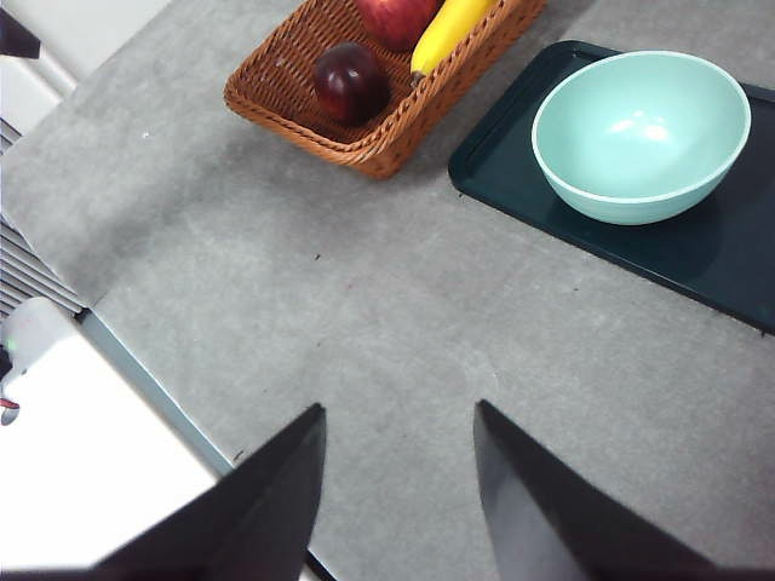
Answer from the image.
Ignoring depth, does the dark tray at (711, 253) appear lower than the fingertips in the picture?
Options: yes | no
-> no
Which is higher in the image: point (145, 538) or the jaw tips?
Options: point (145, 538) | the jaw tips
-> the jaw tips
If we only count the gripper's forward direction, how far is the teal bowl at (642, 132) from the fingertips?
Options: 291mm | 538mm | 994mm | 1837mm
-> 291mm
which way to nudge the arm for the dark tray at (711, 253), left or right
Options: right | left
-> right
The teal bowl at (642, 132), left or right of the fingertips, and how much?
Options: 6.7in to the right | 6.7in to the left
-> 6.7in to the right
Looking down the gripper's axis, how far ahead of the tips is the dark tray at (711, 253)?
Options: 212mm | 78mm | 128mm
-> 212mm
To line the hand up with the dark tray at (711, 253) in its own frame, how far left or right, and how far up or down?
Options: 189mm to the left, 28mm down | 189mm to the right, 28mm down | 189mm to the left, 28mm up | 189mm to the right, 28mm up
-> 189mm to the right, 28mm down
